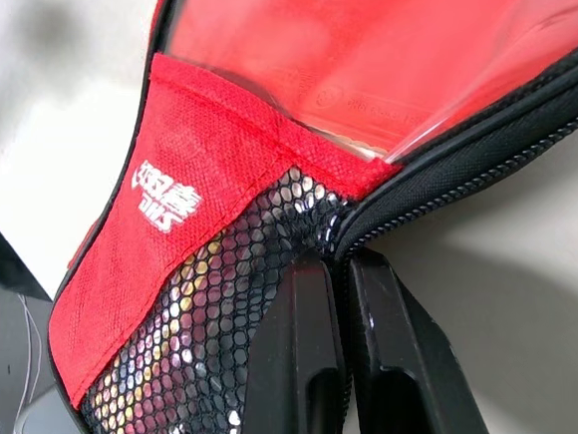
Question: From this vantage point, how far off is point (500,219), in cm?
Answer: 9.4 cm

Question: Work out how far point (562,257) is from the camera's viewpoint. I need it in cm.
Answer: 8.8 cm

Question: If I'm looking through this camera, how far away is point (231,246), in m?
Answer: 0.101 m

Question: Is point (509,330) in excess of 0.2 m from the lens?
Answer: no

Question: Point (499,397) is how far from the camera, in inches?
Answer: 3.6 in

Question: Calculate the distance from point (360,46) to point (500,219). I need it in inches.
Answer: 2.3 in

